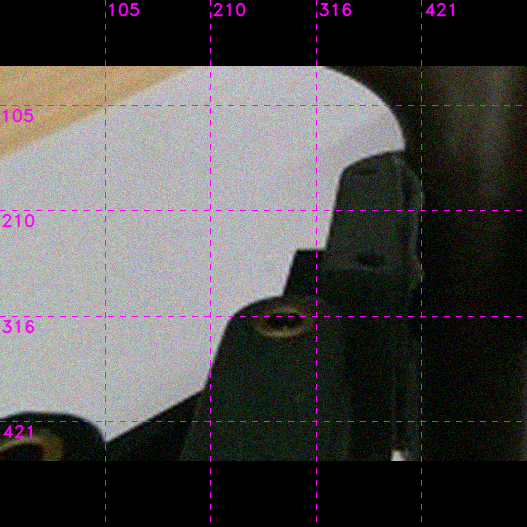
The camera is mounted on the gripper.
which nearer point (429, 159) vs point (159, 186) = point (429, 159)
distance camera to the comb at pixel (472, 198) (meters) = 0.09
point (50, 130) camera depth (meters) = 0.34
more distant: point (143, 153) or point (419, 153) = point (143, 153)
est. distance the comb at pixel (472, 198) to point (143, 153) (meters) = 0.23
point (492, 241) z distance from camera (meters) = 0.09
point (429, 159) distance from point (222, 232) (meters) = 0.19
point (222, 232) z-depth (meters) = 0.28
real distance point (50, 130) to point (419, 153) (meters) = 0.28
